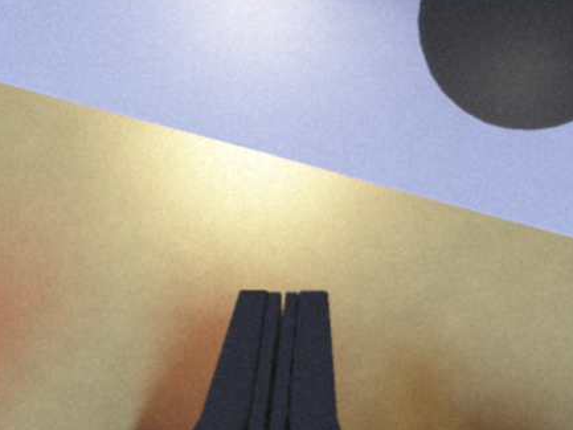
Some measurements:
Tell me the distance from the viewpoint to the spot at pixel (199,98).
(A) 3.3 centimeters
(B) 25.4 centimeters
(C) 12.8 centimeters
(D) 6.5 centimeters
B
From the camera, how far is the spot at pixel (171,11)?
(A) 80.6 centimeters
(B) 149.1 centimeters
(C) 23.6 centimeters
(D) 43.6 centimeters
C
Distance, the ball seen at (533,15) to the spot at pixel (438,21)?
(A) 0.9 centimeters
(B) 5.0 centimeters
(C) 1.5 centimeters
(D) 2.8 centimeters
D
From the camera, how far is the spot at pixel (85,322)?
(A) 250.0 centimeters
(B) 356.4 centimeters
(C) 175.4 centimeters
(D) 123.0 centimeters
D
